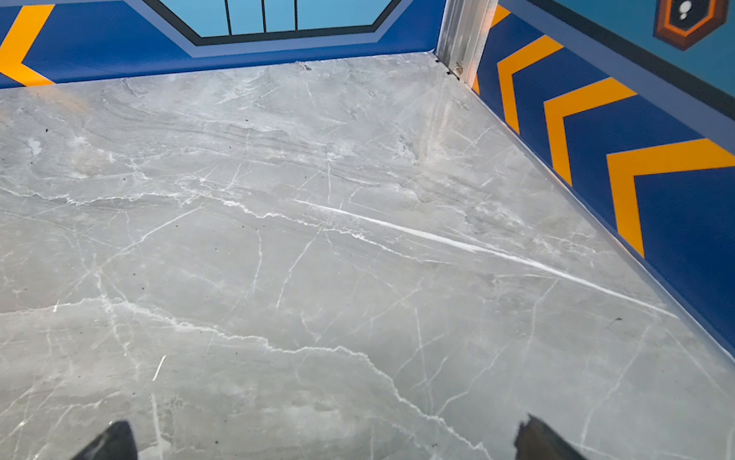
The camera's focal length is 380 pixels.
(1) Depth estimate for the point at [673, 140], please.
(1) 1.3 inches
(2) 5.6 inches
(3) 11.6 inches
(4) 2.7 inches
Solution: 3
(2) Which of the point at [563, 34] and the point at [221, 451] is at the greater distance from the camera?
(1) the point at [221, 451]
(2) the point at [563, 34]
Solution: 2
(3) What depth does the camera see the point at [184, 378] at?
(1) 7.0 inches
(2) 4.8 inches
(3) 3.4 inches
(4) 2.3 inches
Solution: 1
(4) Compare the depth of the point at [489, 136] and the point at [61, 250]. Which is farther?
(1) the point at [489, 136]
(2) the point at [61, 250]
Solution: 1
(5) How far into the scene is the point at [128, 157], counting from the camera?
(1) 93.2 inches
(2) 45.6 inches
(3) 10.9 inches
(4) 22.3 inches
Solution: 3
